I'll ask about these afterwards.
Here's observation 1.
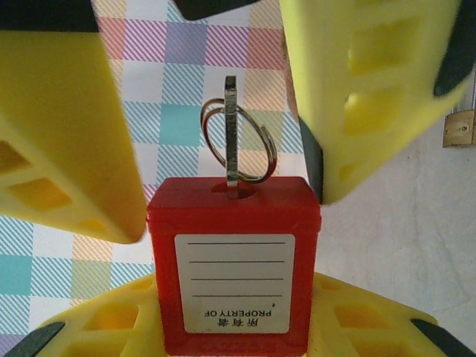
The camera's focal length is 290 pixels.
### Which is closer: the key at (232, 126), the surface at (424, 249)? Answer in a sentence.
Comparing the key at (232, 126) and the surface at (424, 249), the smaller distance from the camera belongs to the key at (232, 126).

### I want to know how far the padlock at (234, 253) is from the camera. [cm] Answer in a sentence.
The padlock at (234, 253) lies at roughly 6.6 centimetres from the camera.

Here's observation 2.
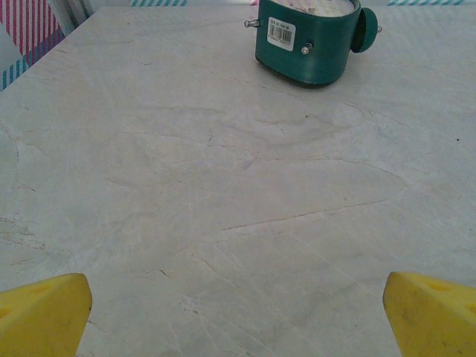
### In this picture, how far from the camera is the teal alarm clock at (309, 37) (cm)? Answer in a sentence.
The camera is separated from the teal alarm clock at (309, 37) by 22.2 centimetres.

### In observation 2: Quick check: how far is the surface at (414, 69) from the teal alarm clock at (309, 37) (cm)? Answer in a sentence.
The estimated distance from the teal alarm clock at (309, 37) to the surface at (414, 69) is 11.6 centimetres.

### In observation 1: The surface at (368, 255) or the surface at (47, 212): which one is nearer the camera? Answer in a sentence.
Of the surface at (47, 212) and the surface at (368, 255), the one nearer the lens is the surface at (47, 212).

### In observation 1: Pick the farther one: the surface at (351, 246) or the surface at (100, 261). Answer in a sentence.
In terms of distance to the camera, between the surface at (351, 246) and the surface at (100, 261) the larger belongs to the surface at (100, 261).

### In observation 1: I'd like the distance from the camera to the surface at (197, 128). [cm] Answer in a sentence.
The surface at (197, 128) has a depth from the camera of 63.1 centimetres.

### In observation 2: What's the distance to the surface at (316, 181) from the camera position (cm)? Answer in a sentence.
In camera coordinates, the surface at (316, 181) has a depth of 18.8 centimetres.

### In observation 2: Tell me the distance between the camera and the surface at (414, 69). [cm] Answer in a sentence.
The surface at (414, 69) appears at a camera distance of 26.4 centimetres.

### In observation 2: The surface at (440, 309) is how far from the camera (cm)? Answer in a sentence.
Seen from the camera, the surface at (440, 309) lies at a depth of 6.9 centimetres.

